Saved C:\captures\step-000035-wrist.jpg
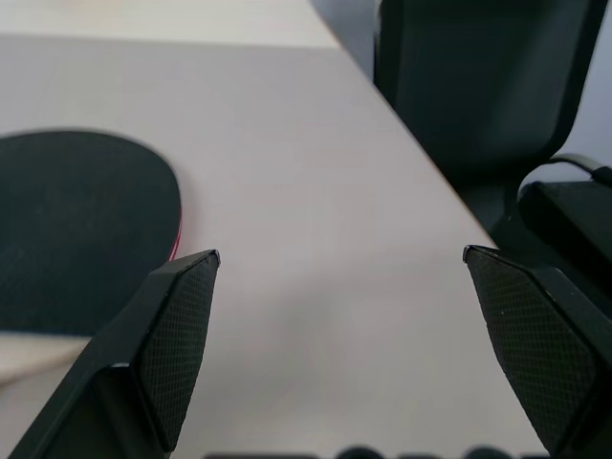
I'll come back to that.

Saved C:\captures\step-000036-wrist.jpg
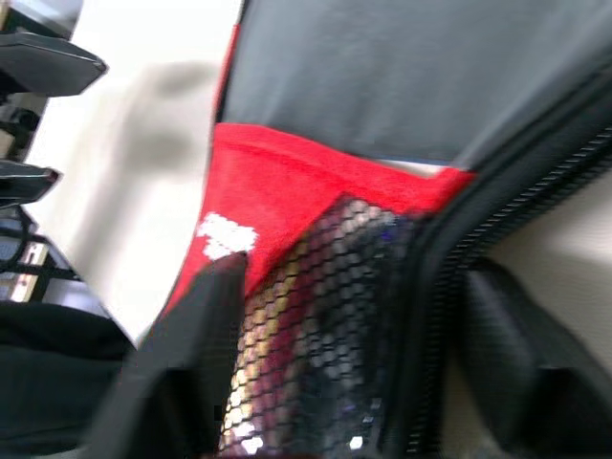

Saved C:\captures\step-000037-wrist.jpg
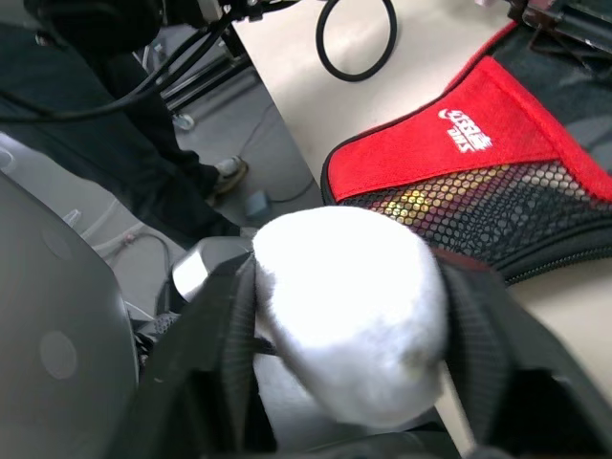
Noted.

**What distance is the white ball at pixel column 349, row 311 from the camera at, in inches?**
2.9

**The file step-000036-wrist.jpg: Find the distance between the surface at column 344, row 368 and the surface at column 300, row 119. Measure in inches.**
3.2

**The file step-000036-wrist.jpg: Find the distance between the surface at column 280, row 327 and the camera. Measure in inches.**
3.7

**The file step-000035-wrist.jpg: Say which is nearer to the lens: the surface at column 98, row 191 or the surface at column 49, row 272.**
surface at column 49, row 272

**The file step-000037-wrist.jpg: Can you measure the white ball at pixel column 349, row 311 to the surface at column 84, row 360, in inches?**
6.0

